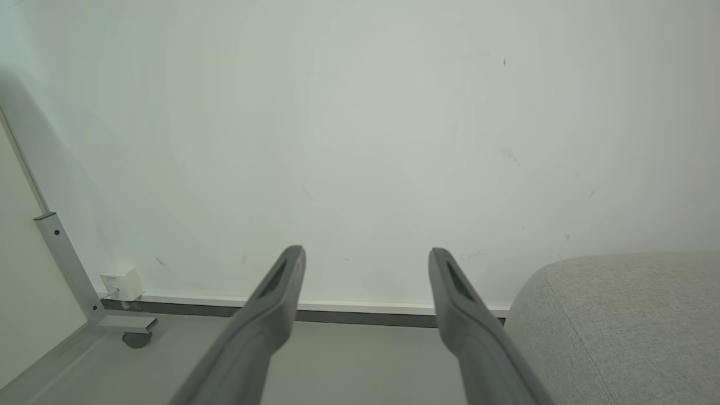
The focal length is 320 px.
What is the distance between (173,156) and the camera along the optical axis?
0.748 m

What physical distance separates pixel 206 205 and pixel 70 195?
0.422 m

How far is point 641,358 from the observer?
0.246 metres

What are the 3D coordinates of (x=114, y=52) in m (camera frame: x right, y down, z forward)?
(-0.514, -0.314, 0.692)

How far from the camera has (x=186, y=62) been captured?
667mm

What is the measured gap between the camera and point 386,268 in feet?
2.409

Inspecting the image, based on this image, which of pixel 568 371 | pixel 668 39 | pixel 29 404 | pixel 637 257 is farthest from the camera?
pixel 29 404

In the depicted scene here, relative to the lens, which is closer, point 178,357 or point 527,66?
point 527,66

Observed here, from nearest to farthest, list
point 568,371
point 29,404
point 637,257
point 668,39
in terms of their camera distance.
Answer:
point 568,371 < point 637,257 < point 668,39 < point 29,404

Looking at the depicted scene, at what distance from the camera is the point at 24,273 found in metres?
0.677

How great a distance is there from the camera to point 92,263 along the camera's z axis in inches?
36.75

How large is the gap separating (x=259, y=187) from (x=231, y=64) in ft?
0.822

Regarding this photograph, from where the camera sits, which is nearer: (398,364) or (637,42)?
(637,42)

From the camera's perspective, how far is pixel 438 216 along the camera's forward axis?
2.178 feet

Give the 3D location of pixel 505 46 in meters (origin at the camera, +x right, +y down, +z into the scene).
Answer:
(0.243, -0.260, 0.540)

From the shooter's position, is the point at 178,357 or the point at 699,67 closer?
the point at 699,67

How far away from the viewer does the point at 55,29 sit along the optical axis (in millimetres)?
701

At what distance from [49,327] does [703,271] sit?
120.6 centimetres

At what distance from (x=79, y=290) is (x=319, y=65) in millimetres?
807

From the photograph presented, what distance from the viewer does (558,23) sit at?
513mm

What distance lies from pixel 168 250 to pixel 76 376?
0.371 meters

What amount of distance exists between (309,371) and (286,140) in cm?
51.6

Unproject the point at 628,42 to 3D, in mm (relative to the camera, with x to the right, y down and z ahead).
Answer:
(428, -258, 497)
